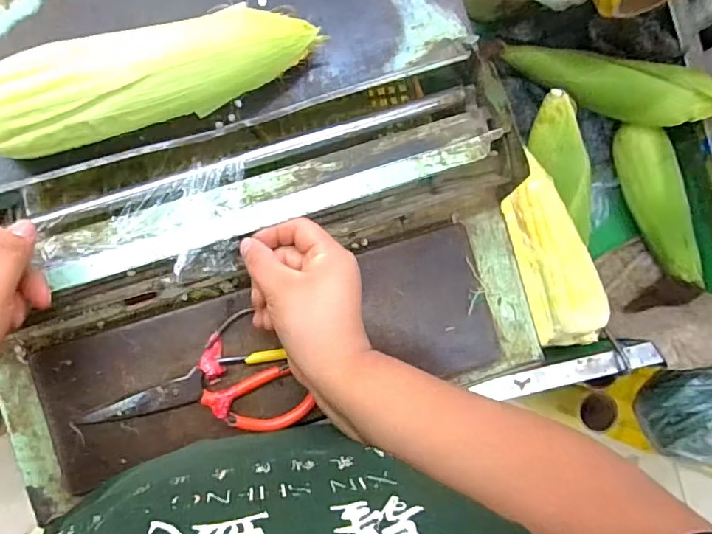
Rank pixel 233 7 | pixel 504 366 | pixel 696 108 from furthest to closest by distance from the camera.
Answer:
pixel 696 108 → pixel 504 366 → pixel 233 7

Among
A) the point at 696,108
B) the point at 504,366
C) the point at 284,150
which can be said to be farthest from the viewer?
the point at 696,108

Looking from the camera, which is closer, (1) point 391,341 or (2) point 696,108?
(1) point 391,341

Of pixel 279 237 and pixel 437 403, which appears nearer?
pixel 437 403

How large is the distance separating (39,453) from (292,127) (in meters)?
0.371

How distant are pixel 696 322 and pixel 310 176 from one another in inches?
19.18

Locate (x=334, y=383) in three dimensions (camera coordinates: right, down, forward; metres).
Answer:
(-0.016, 0.075, 0.334)

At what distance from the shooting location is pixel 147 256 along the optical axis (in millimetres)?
364

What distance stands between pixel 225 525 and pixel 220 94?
0.288 m

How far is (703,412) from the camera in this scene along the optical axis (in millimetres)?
854

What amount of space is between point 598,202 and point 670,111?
0.130 m

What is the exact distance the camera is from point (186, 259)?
36.8 centimetres

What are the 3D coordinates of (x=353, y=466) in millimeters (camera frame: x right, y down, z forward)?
(-3, 116, 303)

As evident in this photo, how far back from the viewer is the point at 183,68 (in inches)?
13.54

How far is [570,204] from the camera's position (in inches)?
25.21

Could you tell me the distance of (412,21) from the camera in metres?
0.424

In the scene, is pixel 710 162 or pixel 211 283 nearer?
pixel 211 283

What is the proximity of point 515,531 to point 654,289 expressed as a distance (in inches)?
21.76

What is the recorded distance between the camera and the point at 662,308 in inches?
27.41

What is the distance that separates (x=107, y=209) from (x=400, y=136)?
0.794ft

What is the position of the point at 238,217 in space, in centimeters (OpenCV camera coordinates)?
(-9.1, -3.8, 38.4)

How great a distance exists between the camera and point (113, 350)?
0.395 metres

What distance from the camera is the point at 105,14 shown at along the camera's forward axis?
0.394 meters
